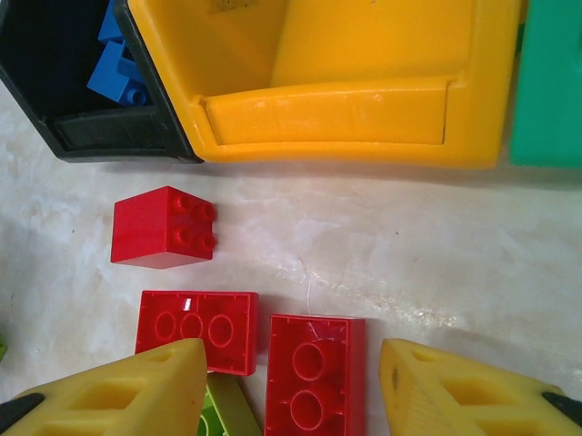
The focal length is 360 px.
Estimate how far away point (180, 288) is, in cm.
19.1
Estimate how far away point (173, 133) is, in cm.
15.8
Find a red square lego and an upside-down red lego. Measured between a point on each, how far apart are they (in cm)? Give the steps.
Red square lego: pixel (164, 227), depth ≈ 16.2 cm
Upside-down red lego: pixel (315, 372), depth ≈ 12.5 cm
Gap in the image plane ≈ 8.3 cm
Depth gap = 16.2 − 12.5 = 3.7 cm
Distance = √(gap in the image plane² + depth gap²) = √(8.3² + 3.7²) = 9.1 cm
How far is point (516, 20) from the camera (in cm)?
8.2
